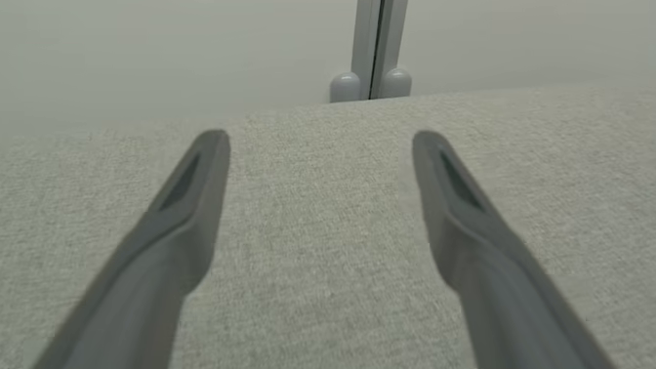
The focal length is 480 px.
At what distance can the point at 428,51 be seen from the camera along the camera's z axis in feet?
1.991

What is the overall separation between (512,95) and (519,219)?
13.7cm

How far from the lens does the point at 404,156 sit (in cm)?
25.4

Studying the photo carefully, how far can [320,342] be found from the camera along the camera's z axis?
166mm

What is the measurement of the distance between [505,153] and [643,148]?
82 mm

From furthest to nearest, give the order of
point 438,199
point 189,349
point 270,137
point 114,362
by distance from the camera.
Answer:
point 270,137, point 189,349, point 438,199, point 114,362

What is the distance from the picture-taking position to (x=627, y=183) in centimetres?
23.7

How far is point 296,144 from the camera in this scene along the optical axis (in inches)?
10.42

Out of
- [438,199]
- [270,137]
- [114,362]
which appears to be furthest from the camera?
[270,137]

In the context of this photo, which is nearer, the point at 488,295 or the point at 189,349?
the point at 488,295

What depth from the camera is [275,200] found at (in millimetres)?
225

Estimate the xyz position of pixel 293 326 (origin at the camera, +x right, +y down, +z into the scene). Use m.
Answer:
(-0.011, 0.047, 0.171)

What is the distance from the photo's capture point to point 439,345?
0.166 m

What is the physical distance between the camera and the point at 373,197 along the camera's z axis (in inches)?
8.89

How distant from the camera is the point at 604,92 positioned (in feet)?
1.078

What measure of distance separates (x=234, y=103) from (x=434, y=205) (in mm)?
526

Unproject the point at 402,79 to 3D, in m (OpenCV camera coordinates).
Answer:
(0.099, -0.138, 0.617)

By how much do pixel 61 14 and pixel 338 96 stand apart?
12.73 inches

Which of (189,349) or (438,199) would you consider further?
(189,349)

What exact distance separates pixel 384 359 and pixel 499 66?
22.73 inches

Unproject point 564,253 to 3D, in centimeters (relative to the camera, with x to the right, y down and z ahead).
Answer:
(9.6, 2.7, 19.8)

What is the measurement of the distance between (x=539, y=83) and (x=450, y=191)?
0.676 meters

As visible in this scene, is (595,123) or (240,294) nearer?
(240,294)
